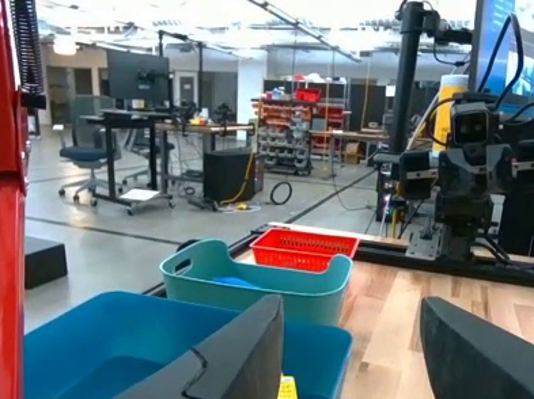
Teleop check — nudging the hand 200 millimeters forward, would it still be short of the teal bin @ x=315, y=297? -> Yep
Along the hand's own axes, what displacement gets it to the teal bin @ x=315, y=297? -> 7 millimeters to the left; 142 millimeters down; 279 millimeters forward
